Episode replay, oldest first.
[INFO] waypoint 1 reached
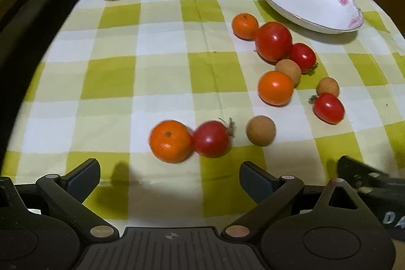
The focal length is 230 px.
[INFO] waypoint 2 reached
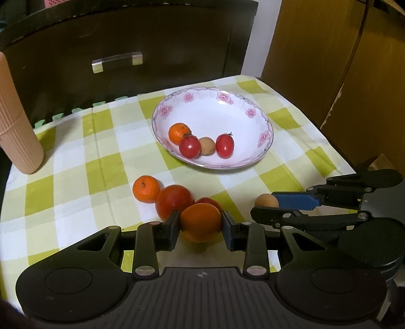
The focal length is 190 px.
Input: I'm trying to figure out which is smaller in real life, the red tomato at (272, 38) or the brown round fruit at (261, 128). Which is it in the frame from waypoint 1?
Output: The brown round fruit.
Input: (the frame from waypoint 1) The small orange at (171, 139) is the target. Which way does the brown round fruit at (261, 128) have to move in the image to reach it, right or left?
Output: Left.
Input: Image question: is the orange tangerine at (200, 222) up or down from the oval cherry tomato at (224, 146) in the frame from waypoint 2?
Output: Down.
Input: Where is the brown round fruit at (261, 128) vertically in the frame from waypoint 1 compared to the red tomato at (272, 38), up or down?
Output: Down.
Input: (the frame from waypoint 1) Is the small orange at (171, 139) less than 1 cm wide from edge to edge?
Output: No.
